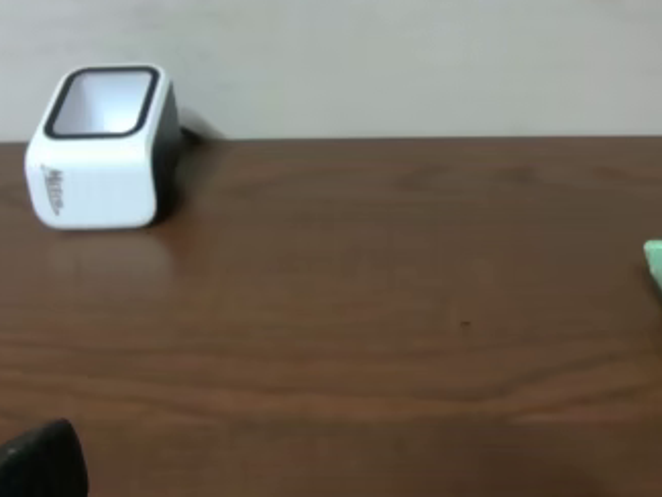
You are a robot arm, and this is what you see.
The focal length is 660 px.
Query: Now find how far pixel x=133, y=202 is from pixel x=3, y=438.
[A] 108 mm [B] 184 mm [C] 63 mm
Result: B
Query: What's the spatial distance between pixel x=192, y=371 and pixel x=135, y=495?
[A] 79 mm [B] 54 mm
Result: A
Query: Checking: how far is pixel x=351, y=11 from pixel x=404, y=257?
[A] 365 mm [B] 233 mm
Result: B
